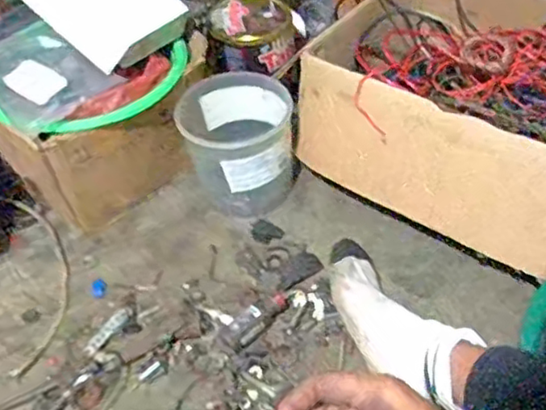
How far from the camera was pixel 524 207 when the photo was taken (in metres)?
0.787

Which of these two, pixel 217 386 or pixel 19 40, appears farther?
pixel 19 40

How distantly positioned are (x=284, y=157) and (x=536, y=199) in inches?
16.21

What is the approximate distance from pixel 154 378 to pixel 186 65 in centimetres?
44.0

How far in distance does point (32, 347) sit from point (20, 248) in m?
0.178

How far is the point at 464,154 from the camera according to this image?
814 millimetres

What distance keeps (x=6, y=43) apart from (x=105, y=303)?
38.9cm

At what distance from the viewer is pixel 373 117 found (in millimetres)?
883

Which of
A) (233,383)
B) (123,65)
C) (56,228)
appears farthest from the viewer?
(56,228)

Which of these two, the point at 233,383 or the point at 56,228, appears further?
the point at 56,228

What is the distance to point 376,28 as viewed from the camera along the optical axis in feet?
3.238

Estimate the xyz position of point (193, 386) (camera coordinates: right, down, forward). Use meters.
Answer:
(-0.094, 0.226, 0.831)

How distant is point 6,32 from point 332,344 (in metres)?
0.628

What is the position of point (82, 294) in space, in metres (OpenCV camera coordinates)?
(-0.262, 0.125, 0.966)

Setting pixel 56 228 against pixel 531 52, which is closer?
pixel 531 52

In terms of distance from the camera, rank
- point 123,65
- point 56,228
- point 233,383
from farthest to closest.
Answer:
1. point 56,228
2. point 123,65
3. point 233,383

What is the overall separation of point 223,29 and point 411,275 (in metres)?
0.548

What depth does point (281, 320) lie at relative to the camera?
88.0cm

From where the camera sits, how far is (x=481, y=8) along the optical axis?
1146 millimetres

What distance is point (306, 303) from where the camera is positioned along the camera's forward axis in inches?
34.93

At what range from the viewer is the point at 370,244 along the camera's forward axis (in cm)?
95.8

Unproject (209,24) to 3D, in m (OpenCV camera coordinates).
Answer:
(-0.108, -0.320, 1.140)

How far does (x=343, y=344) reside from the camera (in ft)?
2.760
